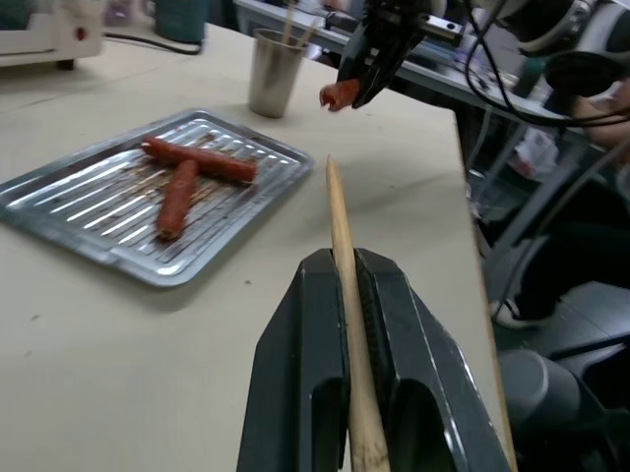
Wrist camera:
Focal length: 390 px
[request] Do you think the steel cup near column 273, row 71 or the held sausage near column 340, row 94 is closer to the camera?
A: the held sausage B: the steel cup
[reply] A
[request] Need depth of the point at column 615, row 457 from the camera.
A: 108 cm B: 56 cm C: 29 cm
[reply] C
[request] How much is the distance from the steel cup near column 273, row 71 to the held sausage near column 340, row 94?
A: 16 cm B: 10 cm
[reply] A
